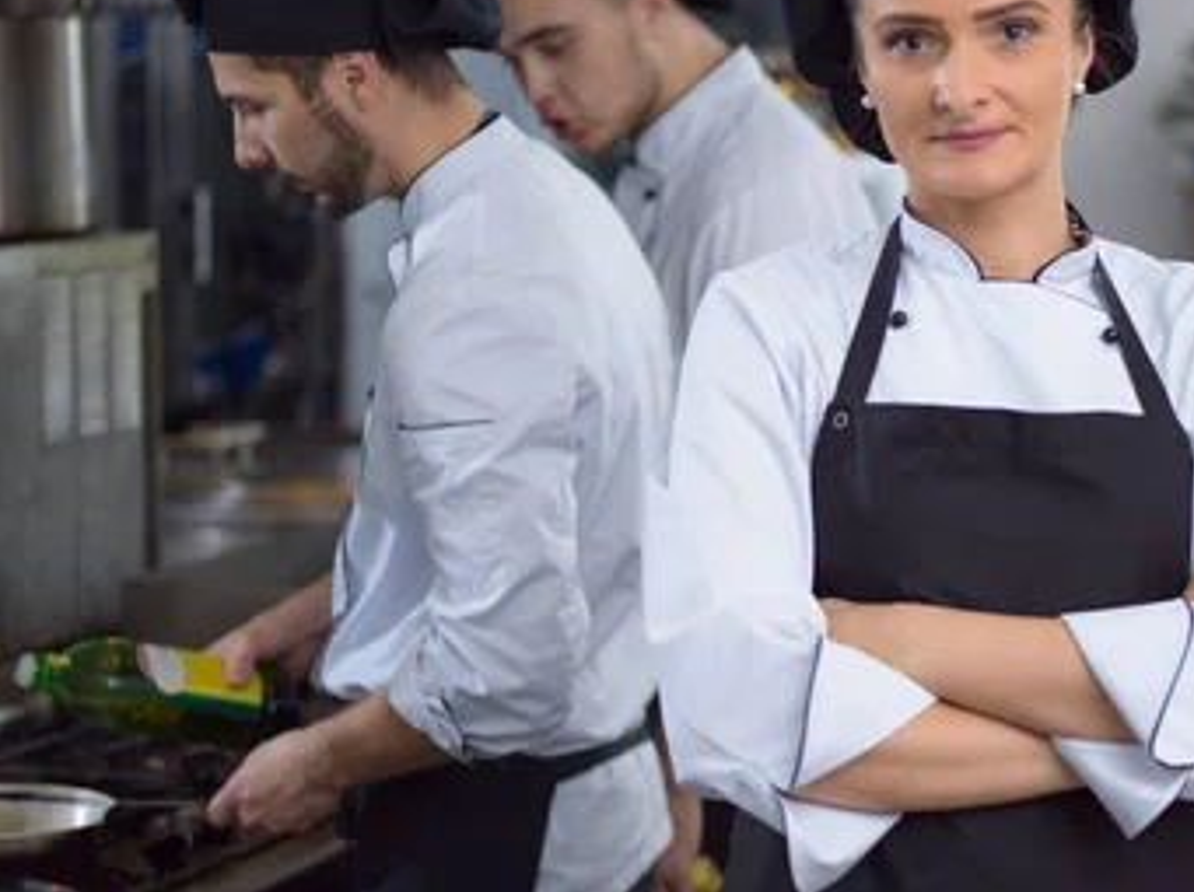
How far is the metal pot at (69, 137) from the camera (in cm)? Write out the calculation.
Edge pixels: (67, 14), (72, 234)
True size ≈ 24.2 cm
Apparent size = √((72 − 67)² + (234 − 14)²) = 220 px
Focal length ≈ 2850 px
Distance from the camera = focal length × true size ÷ apparent size = 2850 × 24.2 ÷ 220 = 313.5 cm
